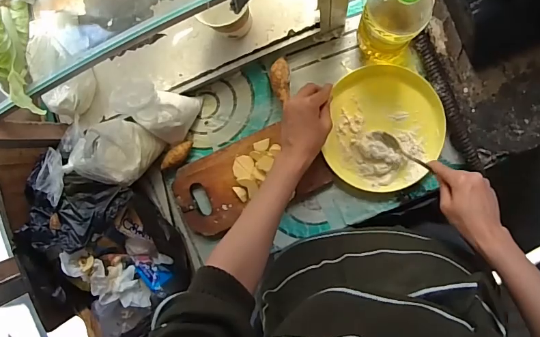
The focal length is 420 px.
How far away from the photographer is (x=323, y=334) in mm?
299

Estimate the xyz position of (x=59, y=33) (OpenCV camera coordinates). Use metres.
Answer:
(-0.342, -0.197, 0.587)

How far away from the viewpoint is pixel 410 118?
580mm

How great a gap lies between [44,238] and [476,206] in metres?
0.561

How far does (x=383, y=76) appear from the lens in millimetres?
573

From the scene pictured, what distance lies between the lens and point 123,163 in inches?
22.81

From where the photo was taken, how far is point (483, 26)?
0.499 meters

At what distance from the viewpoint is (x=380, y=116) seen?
590mm

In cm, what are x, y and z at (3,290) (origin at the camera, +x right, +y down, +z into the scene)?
(-39.6, 20.0, 51.5)

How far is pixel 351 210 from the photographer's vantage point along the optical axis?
2.023ft

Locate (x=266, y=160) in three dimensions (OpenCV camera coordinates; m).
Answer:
(-0.005, -0.011, 0.604)

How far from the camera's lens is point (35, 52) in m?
0.565

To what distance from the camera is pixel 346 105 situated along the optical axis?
595mm
